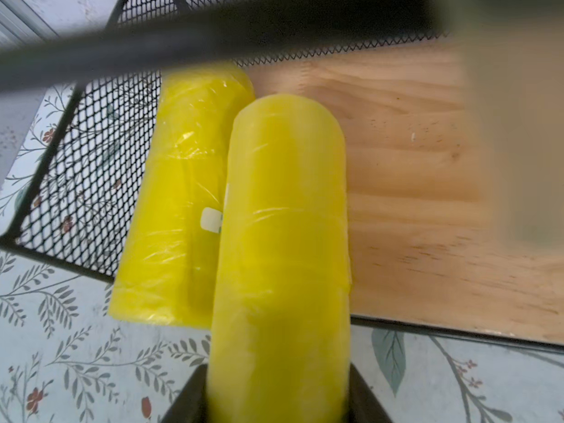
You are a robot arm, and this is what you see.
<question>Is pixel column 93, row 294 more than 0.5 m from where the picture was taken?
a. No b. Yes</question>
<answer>a</answer>
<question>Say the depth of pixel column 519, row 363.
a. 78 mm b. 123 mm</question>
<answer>b</answer>
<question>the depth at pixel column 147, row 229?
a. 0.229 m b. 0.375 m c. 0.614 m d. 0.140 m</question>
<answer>d</answer>
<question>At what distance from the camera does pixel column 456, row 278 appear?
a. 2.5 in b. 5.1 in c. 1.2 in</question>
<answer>b</answer>
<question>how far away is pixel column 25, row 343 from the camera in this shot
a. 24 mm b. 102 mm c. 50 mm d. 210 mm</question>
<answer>d</answer>
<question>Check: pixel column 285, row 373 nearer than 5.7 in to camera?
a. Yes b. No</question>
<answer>a</answer>
